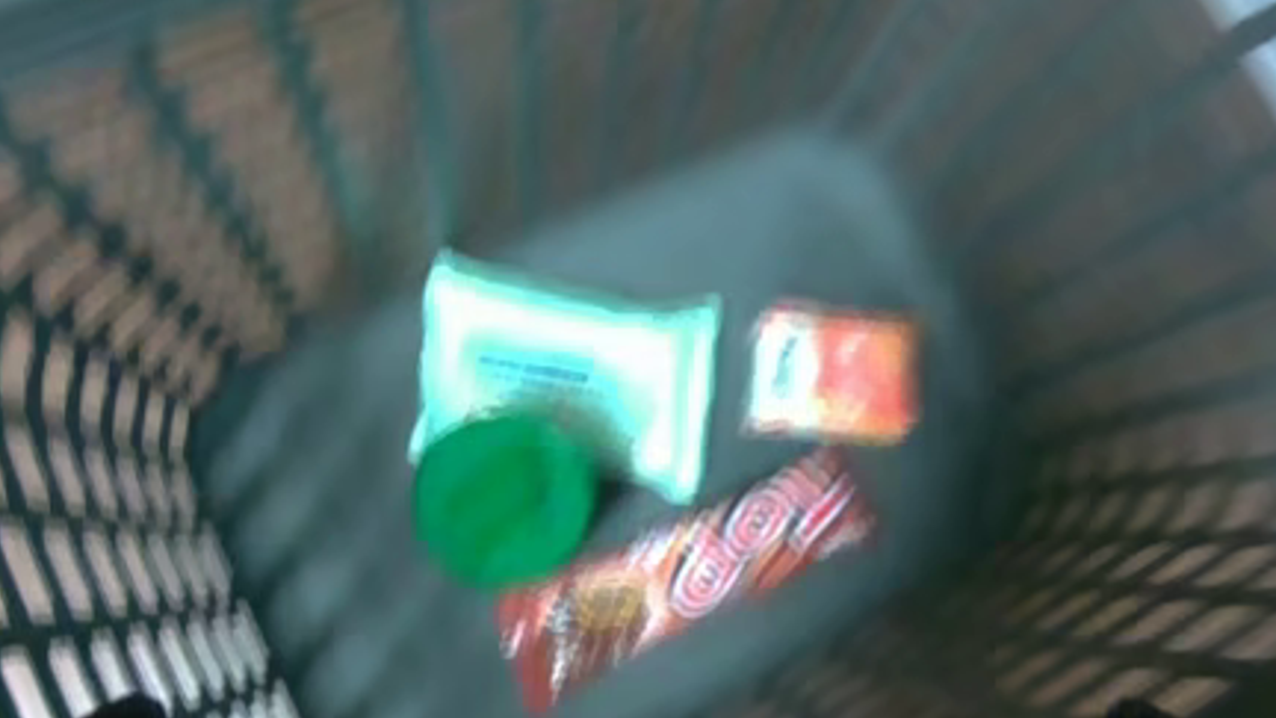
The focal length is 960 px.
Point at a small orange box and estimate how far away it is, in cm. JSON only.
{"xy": [837, 356], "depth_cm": 43.9}
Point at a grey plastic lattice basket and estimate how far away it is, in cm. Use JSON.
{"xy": [101, 128], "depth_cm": 24.6}
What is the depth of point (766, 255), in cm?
47.4
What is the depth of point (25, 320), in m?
0.28
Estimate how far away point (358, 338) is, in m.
0.44
